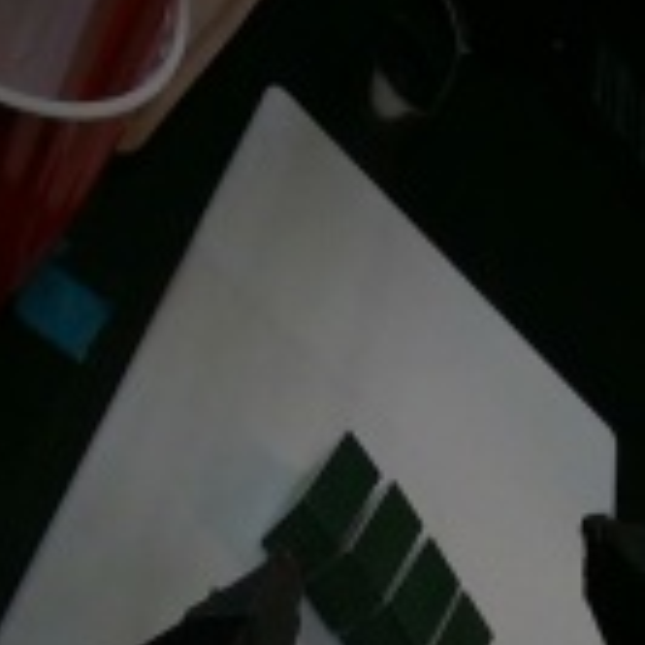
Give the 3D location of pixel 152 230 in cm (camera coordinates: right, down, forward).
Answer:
(-7.4, -3.0, 35.7)

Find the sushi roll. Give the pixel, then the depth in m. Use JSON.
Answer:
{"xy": [414, 603], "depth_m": 0.300}

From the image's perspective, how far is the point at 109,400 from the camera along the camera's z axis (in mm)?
312

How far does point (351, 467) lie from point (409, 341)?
116 millimetres

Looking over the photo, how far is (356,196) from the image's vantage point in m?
0.44

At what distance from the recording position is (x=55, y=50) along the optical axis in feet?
0.97

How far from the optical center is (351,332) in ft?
1.30

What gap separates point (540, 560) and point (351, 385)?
13.2 cm

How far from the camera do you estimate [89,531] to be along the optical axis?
0.29 metres

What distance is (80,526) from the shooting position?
0.28 m

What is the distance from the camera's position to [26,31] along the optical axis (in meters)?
0.30

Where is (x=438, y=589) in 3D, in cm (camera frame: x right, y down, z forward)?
(4.8, 8.4, 30.9)

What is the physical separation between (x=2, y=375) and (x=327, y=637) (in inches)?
5.77

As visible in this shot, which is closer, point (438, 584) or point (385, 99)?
point (438, 584)

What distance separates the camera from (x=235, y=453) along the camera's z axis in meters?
0.33

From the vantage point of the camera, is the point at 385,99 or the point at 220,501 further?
the point at 385,99

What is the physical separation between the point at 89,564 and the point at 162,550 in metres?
0.03
